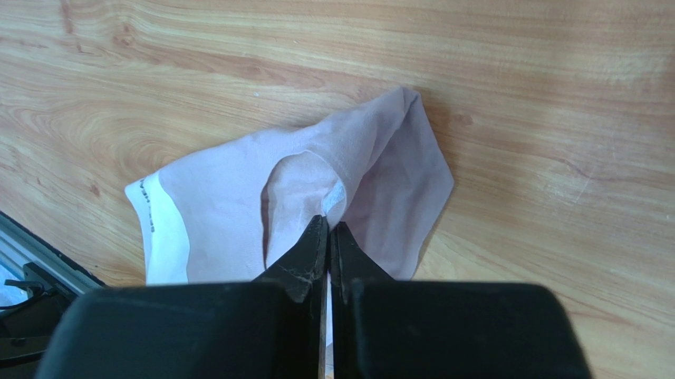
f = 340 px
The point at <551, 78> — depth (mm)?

147 millimeters.

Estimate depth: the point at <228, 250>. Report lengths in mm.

272 millimeters.

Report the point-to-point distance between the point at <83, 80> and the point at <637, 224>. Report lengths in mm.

429 millimeters.

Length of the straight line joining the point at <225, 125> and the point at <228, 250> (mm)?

99 millimeters.

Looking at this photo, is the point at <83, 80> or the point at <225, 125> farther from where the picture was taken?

The point at <83, 80>.

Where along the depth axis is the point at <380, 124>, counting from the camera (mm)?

162 millimeters.

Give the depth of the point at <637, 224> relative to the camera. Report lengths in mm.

143 millimeters.

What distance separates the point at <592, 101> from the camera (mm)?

141 millimeters.

